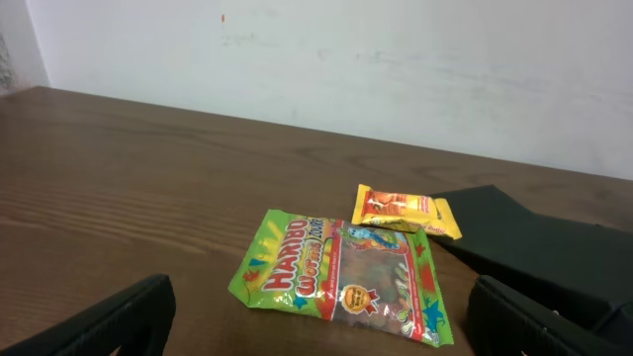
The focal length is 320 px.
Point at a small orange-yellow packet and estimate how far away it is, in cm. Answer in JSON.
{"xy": [406, 213], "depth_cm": 37.7}
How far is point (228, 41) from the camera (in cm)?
54.5
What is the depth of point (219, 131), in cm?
55.4
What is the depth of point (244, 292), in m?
0.280
